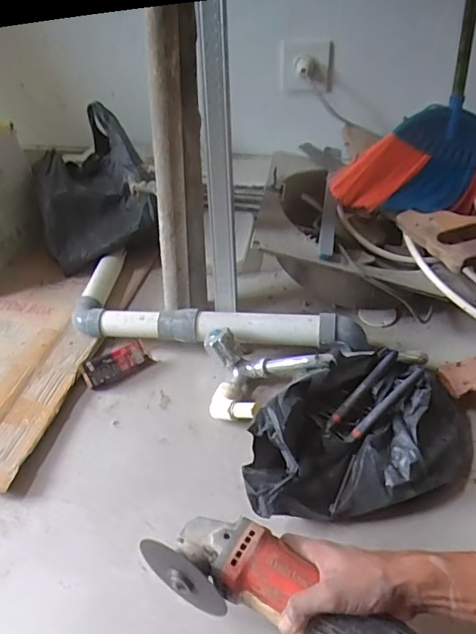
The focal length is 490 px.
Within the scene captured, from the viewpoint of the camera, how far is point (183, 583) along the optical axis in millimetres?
465

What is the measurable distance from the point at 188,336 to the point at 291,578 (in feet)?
1.36

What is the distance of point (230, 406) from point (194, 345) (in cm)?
16.2

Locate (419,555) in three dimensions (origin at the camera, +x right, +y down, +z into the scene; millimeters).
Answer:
(154, 202, 417)

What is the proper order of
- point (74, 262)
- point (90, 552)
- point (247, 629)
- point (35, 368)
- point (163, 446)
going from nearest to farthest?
1. point (247, 629)
2. point (90, 552)
3. point (163, 446)
4. point (35, 368)
5. point (74, 262)

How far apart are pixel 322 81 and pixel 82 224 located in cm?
51.3

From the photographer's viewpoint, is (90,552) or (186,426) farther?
(186,426)

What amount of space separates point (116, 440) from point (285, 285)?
40.8 centimetres

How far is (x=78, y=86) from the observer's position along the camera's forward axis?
104.3 centimetres

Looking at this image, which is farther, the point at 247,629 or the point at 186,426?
the point at 186,426

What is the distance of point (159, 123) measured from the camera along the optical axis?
0.66m

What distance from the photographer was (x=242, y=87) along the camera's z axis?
95.3cm

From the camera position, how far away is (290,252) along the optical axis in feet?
2.31

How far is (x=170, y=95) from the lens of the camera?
64.5 cm

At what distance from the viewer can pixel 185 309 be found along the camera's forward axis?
0.79m

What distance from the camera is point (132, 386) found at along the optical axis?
77.6 centimetres

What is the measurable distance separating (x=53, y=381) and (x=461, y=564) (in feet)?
1.98

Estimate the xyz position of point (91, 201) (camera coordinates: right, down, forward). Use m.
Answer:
(-0.289, -0.229, 0.971)

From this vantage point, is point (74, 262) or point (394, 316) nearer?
point (394, 316)

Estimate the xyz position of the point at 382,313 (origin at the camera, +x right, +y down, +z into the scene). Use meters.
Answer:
(0.244, -0.006, 0.831)

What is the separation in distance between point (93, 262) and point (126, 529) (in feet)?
1.64

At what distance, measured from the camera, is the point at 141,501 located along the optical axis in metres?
0.64

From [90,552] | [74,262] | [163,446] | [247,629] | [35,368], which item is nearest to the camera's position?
[247,629]
